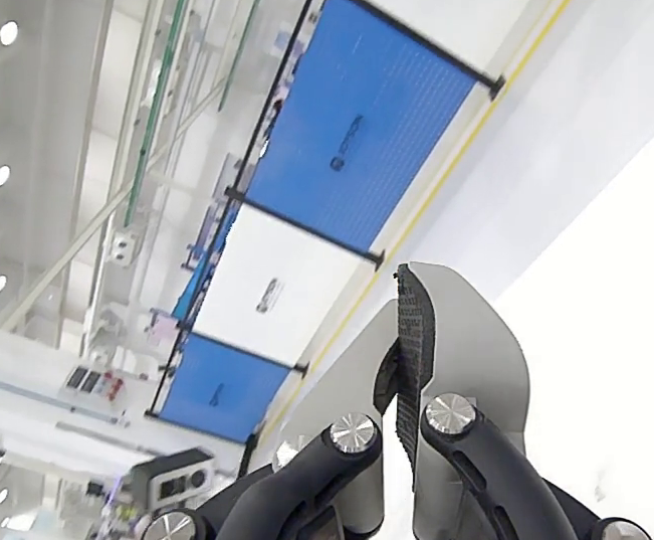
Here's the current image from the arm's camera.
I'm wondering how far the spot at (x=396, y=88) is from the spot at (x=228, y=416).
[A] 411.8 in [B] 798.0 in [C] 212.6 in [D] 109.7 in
D
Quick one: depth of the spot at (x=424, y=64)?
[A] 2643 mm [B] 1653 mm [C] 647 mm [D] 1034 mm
A
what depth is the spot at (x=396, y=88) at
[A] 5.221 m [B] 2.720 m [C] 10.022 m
B
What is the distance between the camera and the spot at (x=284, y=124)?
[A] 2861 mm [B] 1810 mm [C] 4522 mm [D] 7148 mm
A
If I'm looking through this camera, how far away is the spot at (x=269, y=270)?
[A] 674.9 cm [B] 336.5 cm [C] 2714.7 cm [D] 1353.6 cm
B
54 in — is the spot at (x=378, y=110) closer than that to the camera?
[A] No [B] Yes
A
